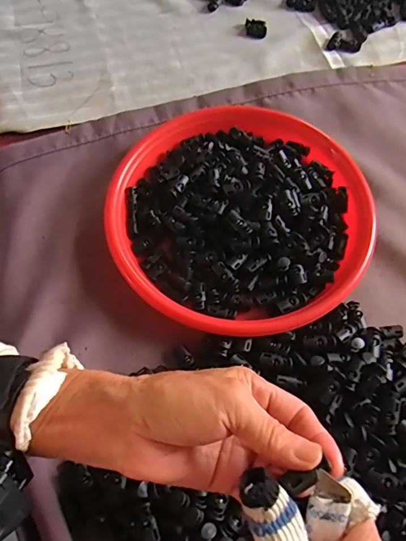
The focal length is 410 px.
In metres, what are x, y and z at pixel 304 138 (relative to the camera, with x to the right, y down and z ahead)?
(0.111, -0.144, 0.443)

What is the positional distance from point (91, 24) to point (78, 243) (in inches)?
13.72

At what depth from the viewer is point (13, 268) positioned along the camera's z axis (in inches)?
15.71

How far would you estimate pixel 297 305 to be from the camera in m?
0.36

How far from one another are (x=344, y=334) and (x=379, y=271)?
0.09 m

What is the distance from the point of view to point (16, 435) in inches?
8.77

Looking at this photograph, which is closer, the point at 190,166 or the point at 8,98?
the point at 190,166

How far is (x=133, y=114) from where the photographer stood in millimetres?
479

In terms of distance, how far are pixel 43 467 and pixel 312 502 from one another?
0.667 ft

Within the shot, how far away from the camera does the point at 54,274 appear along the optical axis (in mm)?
396

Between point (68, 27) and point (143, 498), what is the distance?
58.7 cm

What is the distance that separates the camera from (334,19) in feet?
1.85

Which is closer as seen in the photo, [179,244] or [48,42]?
[179,244]

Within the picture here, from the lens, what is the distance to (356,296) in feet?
1.26

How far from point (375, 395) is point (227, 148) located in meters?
0.28

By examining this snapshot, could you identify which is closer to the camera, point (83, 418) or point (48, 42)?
point (83, 418)

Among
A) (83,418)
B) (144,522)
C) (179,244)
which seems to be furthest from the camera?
(179,244)

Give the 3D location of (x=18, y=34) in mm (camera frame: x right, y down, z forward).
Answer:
(-250, -319, 553)

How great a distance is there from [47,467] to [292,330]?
0.22 m

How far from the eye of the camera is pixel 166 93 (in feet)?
1.66

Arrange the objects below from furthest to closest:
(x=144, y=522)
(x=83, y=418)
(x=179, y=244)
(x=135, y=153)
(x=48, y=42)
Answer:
(x=48, y=42) → (x=135, y=153) → (x=179, y=244) → (x=144, y=522) → (x=83, y=418)

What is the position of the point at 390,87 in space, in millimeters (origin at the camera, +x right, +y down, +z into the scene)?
(231, -226, 503)

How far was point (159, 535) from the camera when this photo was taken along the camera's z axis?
0.28 meters
